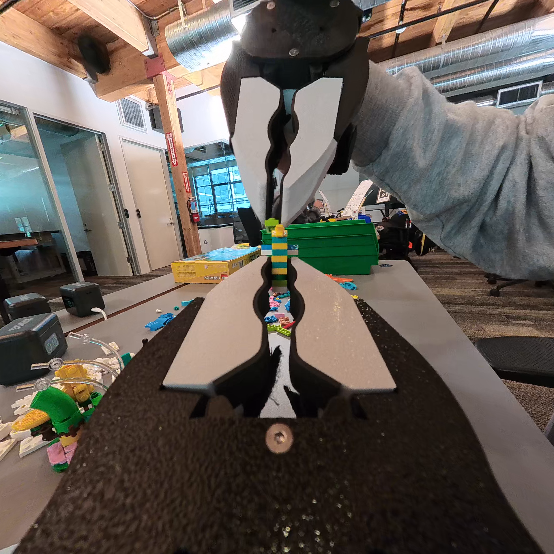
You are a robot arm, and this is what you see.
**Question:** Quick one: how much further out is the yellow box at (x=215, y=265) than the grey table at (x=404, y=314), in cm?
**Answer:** 25.4

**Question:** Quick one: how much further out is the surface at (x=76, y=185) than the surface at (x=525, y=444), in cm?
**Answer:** 392.3

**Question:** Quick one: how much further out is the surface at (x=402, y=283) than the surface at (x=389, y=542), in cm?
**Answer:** 46.4

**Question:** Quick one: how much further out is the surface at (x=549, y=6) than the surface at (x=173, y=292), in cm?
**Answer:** 251.3

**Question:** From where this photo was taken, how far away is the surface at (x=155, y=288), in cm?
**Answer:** 63.7

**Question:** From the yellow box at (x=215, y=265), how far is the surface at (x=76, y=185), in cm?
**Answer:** 508.3

